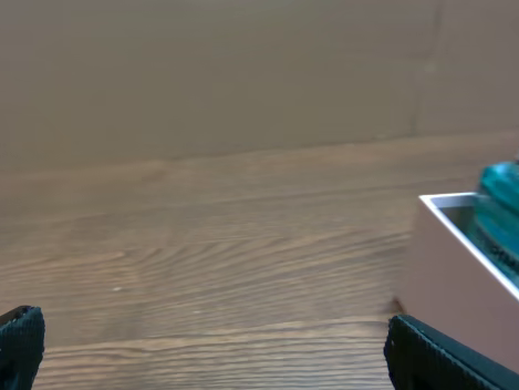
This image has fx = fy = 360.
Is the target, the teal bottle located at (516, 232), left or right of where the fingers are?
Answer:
My answer: right.
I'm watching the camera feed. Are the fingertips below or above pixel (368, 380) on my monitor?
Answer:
The fingertips appear above pixel (368, 380) in the picture.
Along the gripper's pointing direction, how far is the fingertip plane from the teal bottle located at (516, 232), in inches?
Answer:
Around 4.3 in forward.
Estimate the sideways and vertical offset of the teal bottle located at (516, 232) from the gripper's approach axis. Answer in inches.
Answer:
The gripper should go 7.0 in right and 1.4 in down.
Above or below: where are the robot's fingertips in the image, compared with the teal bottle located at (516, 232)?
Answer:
In the image, the robot's fingertips are below the teal bottle located at (516, 232).
